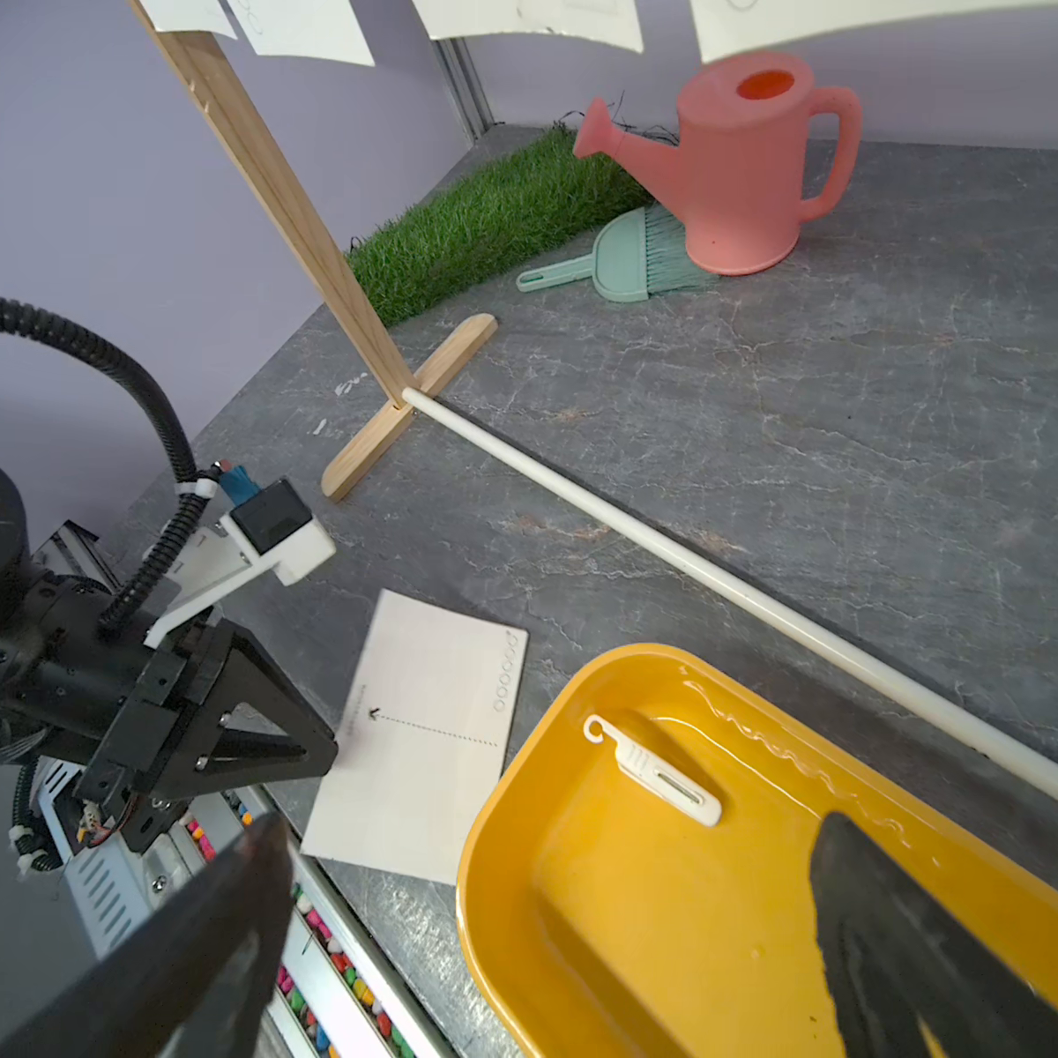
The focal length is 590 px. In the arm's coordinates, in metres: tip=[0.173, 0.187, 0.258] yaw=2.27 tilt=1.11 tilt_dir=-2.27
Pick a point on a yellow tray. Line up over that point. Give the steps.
Yellow tray: pixel (637, 923)
Spot straight below the gripper: (714, 928)
Error right in the picture ≈ -0.037 m
Error up in the picture ≈ 0.002 m
Picture right, in the arm's axes = (cos(yaw), sin(yaw)) = (cos(2.27), sin(2.27)) = (-0.644, 0.765)
Picture up, in the arm's axes = (-sin(yaw), cos(yaw)) = (-0.765, -0.644)
Move = error right × picture right + error up × picture up = -0.037 × (-0.644, 0.765) + 0.002 × (-0.765, -0.644) = (0.022, -0.030) m
Target = tip + move = (0.173, 0.187) + (0.022, -0.030) = (0.195, 0.157) m
Distance to move = √(0.022² + (-0.030)²) = 0.037 m
Already lined up (within 0.02 m)? 0.037 ≥ 0.02, so no
